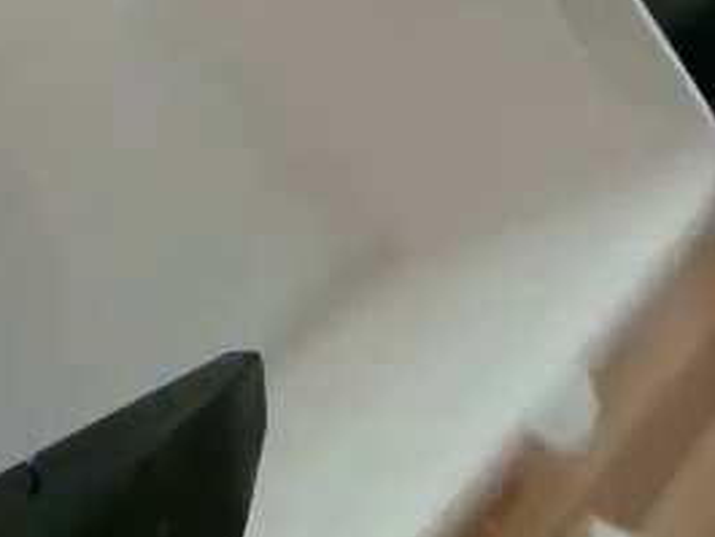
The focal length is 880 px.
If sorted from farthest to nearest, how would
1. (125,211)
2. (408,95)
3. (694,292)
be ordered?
1. (694,292)
2. (125,211)
3. (408,95)

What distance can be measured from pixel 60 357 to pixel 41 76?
0.123 metres

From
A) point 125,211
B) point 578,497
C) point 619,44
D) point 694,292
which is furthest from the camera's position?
point 694,292

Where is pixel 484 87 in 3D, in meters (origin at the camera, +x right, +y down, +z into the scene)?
(0.048, -0.068, 0.324)

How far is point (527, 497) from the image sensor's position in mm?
468

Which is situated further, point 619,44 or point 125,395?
point 125,395

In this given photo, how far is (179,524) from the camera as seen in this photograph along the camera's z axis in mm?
86

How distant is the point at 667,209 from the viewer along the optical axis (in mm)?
264

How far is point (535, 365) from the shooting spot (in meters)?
0.241

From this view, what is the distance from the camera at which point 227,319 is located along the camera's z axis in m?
0.419

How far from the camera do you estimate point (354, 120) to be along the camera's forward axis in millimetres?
397

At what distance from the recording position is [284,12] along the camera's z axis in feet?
1.260

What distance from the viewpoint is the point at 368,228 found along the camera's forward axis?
0.437 meters

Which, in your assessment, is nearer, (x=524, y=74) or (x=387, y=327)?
(x=524, y=74)

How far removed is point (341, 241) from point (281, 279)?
0.114 feet

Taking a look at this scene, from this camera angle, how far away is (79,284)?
0.395 metres

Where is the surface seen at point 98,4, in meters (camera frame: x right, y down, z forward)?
(-0.117, -0.122, 0.415)

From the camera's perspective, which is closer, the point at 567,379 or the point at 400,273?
the point at 567,379

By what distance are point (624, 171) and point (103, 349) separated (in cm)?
23.5

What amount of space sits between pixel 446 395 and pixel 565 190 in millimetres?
102

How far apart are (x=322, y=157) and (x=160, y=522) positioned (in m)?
0.357

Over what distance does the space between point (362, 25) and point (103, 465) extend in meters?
0.298

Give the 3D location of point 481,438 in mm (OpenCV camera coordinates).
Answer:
(33, 44, 225)
